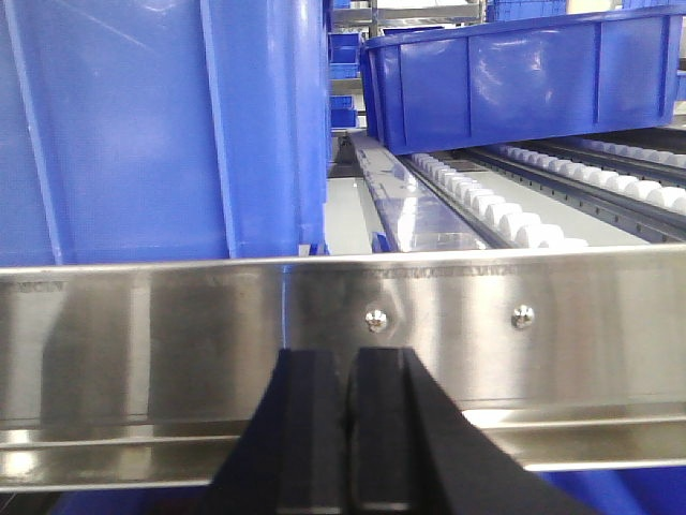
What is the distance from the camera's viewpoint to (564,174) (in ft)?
1.925

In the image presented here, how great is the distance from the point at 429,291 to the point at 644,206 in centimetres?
32.2

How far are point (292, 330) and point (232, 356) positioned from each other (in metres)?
0.026

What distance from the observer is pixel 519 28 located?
0.751 m

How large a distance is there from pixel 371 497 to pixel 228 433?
0.542ft

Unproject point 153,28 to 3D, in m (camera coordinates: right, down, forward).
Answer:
(-0.071, -0.081, 0.204)

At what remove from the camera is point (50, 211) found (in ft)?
0.713

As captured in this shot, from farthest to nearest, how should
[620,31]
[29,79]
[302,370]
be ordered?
[620,31] → [29,79] → [302,370]

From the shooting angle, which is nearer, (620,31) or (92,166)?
(92,166)

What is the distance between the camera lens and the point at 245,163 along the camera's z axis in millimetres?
222

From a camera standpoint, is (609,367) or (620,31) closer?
(609,367)

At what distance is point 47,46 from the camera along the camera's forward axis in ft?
0.671

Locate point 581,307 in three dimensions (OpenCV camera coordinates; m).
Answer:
(0.096, 0.027, 0.214)

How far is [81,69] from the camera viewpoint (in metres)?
0.208

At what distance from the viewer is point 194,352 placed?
0.700 ft

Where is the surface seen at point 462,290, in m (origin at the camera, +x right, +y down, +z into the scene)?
(0.049, 0.021, 0.215)

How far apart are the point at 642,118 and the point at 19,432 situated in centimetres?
85.6

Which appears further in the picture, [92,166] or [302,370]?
[92,166]

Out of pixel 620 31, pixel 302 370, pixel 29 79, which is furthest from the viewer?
pixel 620 31

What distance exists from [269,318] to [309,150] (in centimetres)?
8.6

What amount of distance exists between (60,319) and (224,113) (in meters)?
0.105

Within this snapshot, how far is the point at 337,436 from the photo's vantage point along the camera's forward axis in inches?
3.20

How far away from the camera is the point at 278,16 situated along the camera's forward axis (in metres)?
0.203
